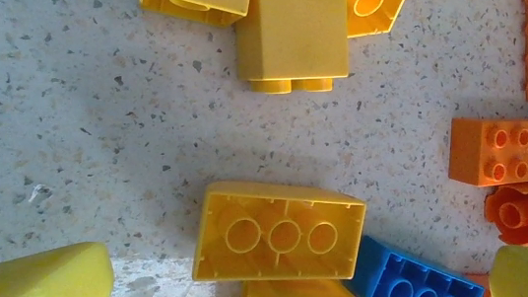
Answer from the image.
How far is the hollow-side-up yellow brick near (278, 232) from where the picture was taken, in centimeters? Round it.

14

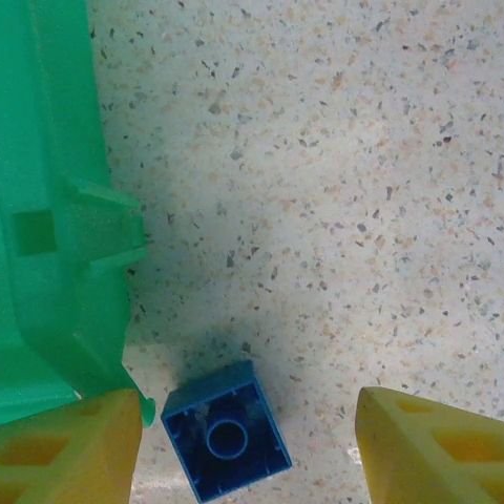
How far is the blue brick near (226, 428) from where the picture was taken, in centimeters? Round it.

13

